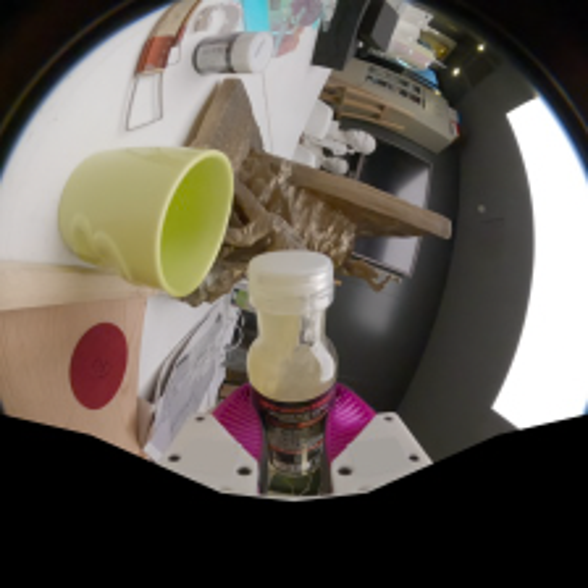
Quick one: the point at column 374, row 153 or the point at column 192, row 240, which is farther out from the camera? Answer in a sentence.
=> In terms of distance to the camera, between the point at column 192, row 240 and the point at column 374, row 153 the larger belongs to the point at column 374, row 153.
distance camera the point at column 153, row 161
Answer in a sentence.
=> In camera coordinates, the point at column 153, row 161 has a depth of 0.2 feet.
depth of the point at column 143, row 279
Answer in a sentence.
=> Seen from the camera, the point at column 143, row 279 lies at a depth of 0.3 feet.
